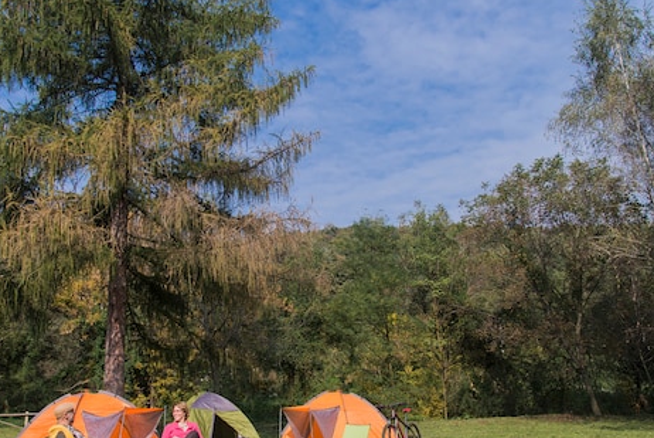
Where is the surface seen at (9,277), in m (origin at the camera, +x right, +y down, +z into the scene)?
(-5.51, 1.01, 10.33)

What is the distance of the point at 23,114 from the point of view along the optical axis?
11.3 metres

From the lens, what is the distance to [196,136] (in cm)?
1099

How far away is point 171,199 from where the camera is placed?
34.3ft

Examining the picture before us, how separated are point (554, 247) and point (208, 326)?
12.9 m

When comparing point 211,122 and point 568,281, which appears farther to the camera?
point 568,281

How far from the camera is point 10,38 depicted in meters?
10.7

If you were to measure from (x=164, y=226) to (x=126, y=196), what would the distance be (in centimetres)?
126

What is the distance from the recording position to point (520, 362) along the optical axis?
86.5 feet

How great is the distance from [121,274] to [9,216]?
7.26 ft

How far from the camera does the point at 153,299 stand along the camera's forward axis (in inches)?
508

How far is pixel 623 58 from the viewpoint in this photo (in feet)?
61.5

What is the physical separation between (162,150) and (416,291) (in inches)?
769

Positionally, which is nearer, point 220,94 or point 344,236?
point 220,94

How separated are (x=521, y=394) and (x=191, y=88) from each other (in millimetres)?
21800

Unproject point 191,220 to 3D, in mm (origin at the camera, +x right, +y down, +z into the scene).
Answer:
(-2416, 28, 10754)

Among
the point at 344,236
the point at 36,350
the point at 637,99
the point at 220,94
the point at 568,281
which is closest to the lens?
the point at 220,94

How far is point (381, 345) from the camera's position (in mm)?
26910

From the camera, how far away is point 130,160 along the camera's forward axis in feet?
34.1

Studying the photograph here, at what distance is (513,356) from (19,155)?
21.6 m

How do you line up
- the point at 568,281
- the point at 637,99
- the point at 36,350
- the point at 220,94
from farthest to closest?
the point at 36,350 → the point at 568,281 → the point at 637,99 → the point at 220,94

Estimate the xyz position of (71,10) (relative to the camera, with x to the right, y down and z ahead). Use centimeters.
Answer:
(-463, -376, 1097)
